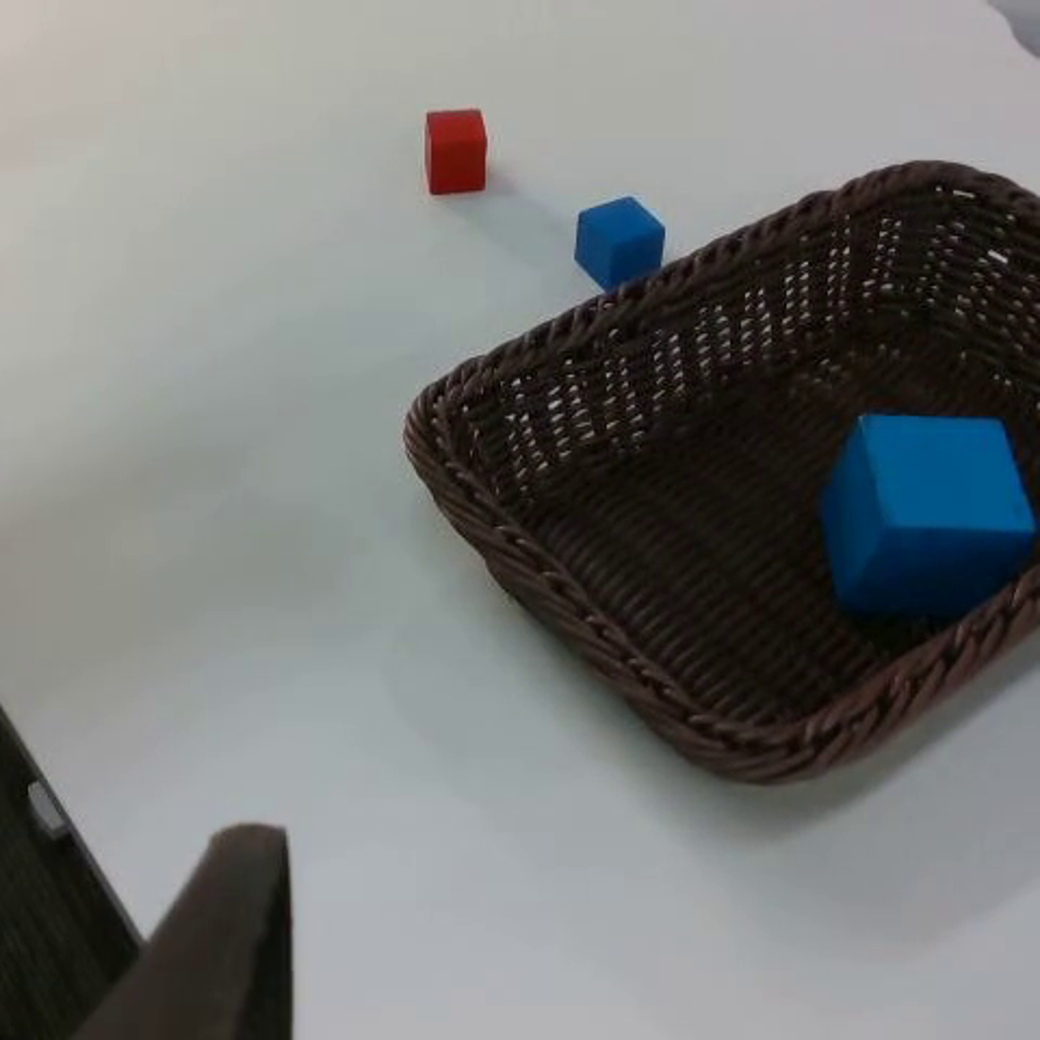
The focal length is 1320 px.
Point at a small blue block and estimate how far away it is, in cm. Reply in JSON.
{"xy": [618, 250], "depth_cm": 60.3}
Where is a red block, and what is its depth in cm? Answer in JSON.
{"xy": [456, 135], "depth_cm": 66.0}
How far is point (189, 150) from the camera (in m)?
0.71
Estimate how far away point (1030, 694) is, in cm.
46.1
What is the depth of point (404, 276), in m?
0.63
